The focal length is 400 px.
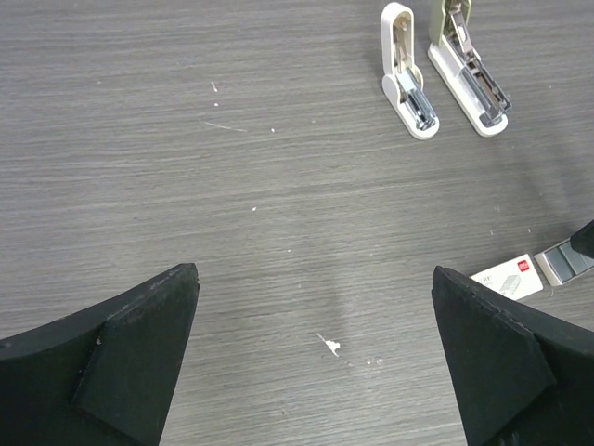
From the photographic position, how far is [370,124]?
356 millimetres

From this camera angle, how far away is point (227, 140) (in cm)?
35.1

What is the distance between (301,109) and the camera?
1.176 ft

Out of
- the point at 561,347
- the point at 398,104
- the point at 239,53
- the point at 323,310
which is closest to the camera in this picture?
the point at 561,347

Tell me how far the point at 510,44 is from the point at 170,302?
40.6cm

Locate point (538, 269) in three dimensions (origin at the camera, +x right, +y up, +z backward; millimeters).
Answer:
(206, -40, -327)

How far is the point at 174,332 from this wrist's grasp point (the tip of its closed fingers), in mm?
51

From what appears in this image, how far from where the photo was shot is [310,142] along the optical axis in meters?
0.351

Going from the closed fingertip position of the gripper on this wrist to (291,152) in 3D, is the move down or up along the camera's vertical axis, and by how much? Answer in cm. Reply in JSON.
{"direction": "up", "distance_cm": 7.9}

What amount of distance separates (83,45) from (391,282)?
343 mm

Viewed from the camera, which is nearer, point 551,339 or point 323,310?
point 551,339

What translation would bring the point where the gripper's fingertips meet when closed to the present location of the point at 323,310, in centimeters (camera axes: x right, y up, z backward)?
(1.5, -5.1, -16.9)

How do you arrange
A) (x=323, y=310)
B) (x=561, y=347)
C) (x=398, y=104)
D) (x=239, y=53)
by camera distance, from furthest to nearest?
(x=239, y=53), (x=398, y=104), (x=323, y=310), (x=561, y=347)

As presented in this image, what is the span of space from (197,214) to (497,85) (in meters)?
0.278

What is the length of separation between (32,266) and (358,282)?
0.846ft

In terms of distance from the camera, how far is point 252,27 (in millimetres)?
377

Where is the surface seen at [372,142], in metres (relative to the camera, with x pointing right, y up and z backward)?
(0.067, 0.071, -0.352)

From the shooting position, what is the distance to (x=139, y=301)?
106mm

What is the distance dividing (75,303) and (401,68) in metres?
0.325

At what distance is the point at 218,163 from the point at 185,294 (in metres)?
0.224

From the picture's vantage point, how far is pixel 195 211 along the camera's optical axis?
1.103ft

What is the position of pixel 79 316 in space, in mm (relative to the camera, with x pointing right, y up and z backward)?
(-52, -22, -98)

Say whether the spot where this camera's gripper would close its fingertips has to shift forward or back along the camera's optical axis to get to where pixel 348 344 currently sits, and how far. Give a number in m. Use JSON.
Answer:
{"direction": "forward", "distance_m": 0.164}

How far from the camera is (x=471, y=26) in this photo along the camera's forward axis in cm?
38.1

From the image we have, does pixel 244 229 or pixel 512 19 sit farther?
pixel 512 19

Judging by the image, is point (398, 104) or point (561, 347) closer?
point (561, 347)

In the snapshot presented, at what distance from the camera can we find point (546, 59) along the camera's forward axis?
0.373m
